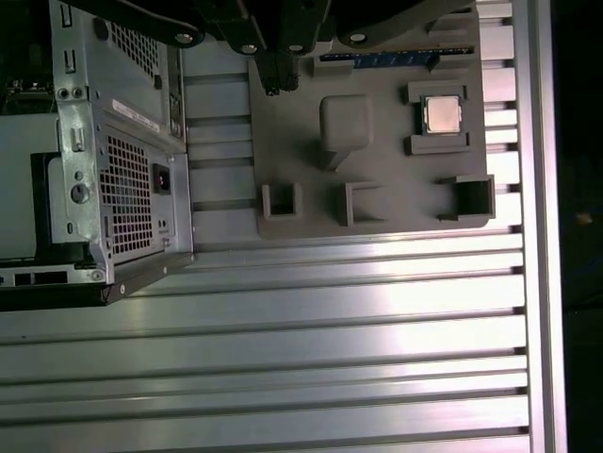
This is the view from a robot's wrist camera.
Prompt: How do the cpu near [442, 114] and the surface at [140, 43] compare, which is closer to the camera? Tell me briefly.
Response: The closer one is the surface at [140, 43].

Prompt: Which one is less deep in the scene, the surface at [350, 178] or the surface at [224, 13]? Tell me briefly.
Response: The surface at [224, 13].

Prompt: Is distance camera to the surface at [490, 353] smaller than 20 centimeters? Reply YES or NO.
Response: NO

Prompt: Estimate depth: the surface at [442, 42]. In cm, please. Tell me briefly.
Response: It's roughly 34.6 centimeters from the lens.

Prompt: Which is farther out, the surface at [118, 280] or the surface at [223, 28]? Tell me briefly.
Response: The surface at [118, 280].

